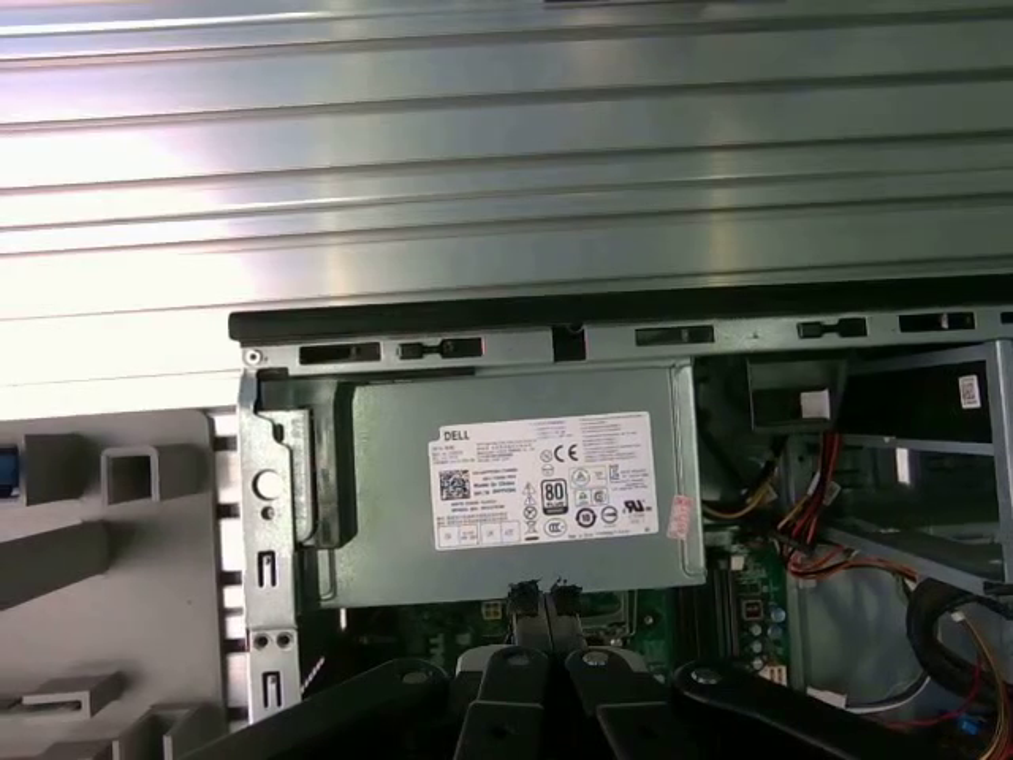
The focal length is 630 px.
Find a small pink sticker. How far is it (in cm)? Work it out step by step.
Pixel: (682, 515)
Opposite edges: (677, 539), (684, 495)
Apparent span = √((684 - 677)² + (539 - 495)²) = 45 px
Physical span ≈ 1.5 cm
Distance from the camera = focal length × physical span / apparent span = 630 × 1.5 / 45 = 21.0 cm
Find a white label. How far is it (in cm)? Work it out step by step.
Pixel: (545, 480)
Opposite edges: (430, 489), (653, 473)
Apparent span = √((653 - 430)² + (489 - 473)²) = 224 px
Physical span ≈ 7.7 cm
Distance from the camera = focal length × physical span / apparent span = 630 × 7.7 / 224 = 21.7 cm
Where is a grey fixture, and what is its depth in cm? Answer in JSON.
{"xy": [110, 531], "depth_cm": 35.9}
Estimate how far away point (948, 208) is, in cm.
38.5
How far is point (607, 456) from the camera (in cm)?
21.6
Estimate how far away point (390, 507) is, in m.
0.213
